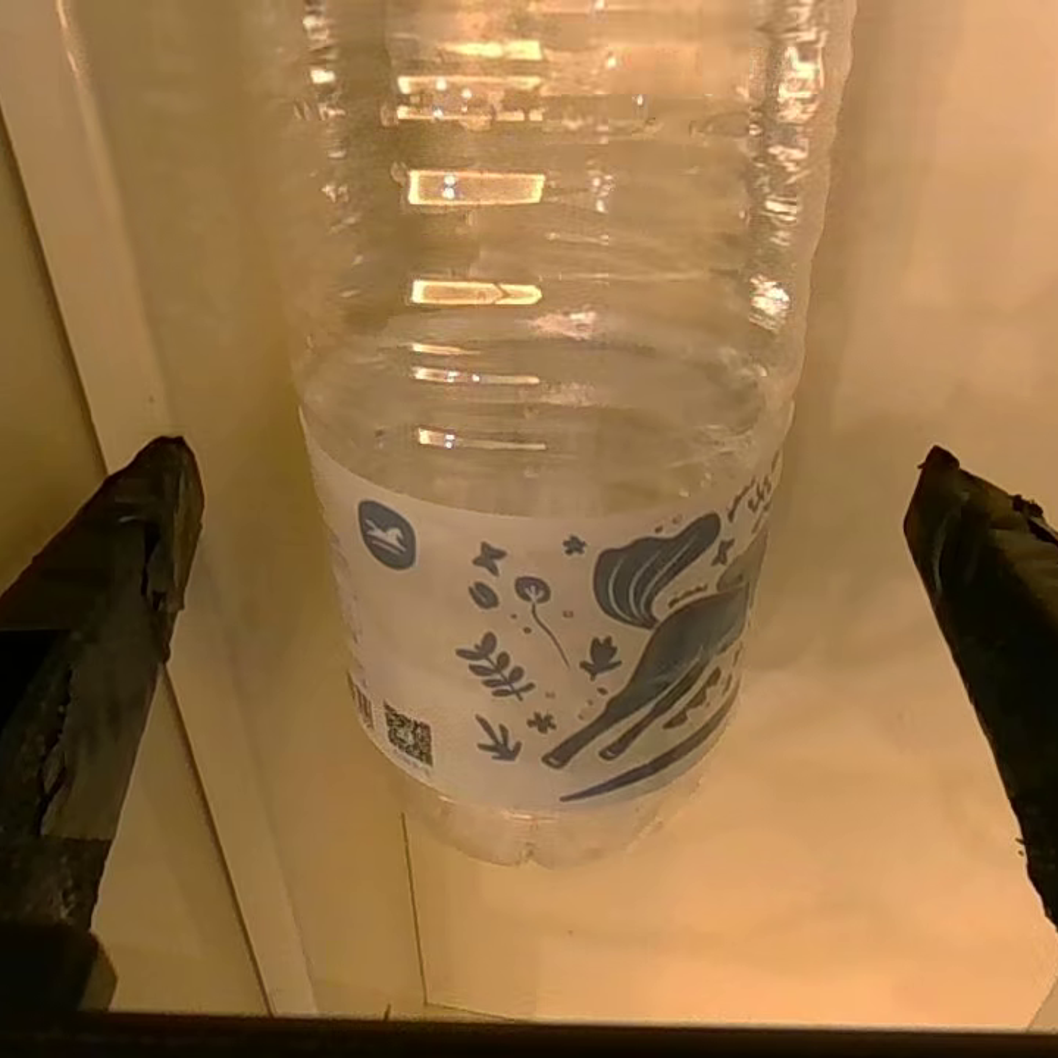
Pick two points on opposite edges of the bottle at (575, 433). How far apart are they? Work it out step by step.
True size ≈ 6.5 cm
Endpoints: (303, 433), (786, 433)
Size in the image = 786 - 303 = 483 px
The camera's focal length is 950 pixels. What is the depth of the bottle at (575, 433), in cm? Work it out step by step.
Depth = focal length · true size / size in the image = 950 · 6.5 / 483 = 12.8 cm
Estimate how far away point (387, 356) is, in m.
0.12
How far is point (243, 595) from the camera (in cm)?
14.9
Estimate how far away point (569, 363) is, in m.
0.12
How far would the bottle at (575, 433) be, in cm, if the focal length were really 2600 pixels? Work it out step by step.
Depth = focal length · true size / size in the image = 2600 · 6.5 / 483 = 35.0 cm
